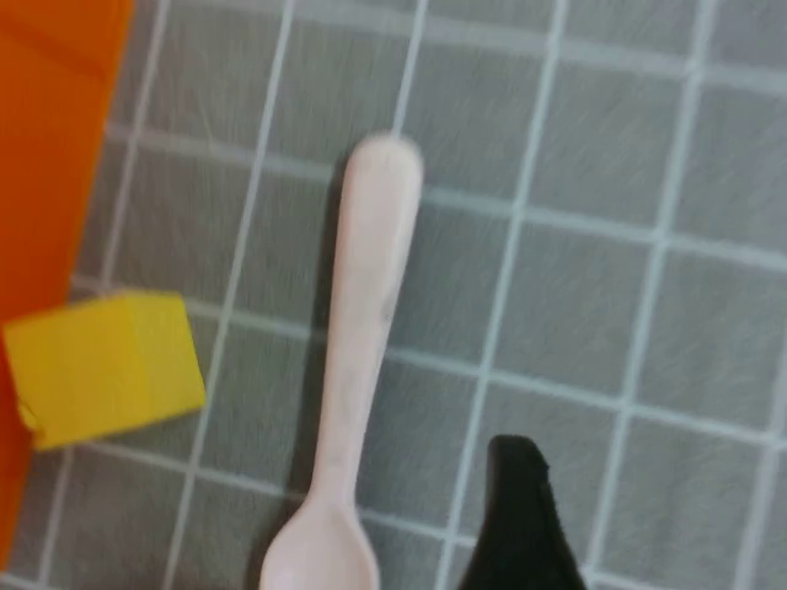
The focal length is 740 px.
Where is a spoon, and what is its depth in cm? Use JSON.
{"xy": [363, 320], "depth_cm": 20.5}
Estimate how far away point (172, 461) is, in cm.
22.2
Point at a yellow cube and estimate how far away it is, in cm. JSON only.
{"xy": [103, 363], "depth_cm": 18.6}
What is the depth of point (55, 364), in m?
0.19
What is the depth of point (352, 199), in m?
0.21
